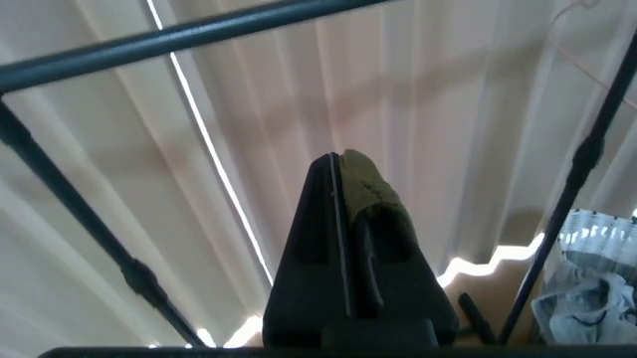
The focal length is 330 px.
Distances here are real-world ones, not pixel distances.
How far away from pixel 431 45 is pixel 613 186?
933mm

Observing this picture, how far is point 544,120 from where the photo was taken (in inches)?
32.55

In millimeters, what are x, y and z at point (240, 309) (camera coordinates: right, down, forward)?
(-251, 458, 1104)

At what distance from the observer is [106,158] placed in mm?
624

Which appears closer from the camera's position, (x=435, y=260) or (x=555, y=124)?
(x=555, y=124)

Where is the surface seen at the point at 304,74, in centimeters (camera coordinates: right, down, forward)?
(-1.7, -19.5, 60.9)

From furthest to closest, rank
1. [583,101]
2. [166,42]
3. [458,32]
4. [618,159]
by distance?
[618,159], [583,101], [458,32], [166,42]

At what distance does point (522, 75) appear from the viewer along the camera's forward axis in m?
0.725

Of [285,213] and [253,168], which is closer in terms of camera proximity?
[253,168]

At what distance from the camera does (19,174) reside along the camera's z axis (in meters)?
0.611

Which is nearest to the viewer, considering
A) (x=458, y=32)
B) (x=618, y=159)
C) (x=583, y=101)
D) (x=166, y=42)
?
(x=166, y=42)

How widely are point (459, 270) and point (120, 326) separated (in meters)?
1.177

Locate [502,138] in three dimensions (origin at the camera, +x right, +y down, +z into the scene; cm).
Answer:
(49.1, -10.0, 83.0)

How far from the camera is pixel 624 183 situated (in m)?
1.078

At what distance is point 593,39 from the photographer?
2.341 feet

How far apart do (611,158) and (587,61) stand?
16.49 inches

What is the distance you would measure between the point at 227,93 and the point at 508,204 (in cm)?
90.5

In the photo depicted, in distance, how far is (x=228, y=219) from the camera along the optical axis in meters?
0.781

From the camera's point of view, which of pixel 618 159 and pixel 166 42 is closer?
pixel 166 42

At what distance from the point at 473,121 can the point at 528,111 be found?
6.30 inches

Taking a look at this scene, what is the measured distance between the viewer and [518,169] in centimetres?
91.2

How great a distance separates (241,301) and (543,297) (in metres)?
0.859

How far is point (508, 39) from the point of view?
26.11 inches
